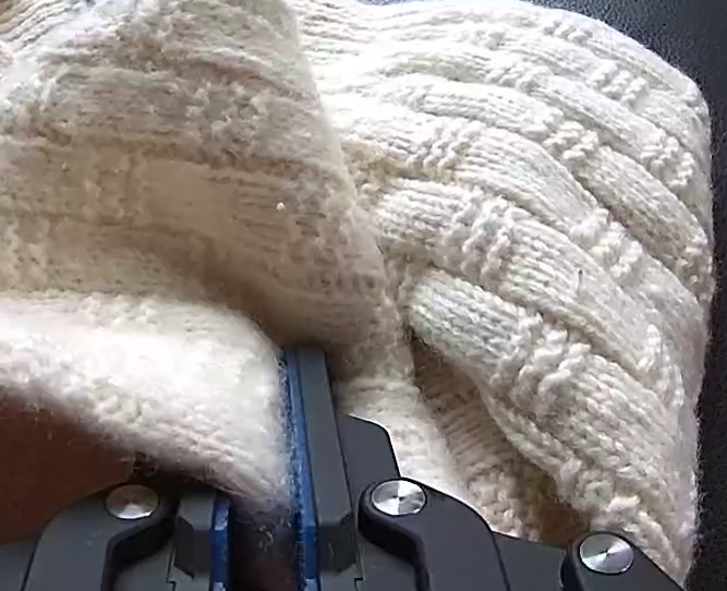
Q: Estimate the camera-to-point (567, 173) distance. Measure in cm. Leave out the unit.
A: 13
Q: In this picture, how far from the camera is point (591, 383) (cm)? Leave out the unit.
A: 11
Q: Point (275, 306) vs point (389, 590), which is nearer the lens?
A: point (389, 590)
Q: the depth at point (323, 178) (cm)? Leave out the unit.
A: 11
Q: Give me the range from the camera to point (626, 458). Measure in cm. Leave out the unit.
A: 10
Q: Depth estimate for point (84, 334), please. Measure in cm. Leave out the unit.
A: 10
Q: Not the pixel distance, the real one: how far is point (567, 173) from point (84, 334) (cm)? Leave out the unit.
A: 9
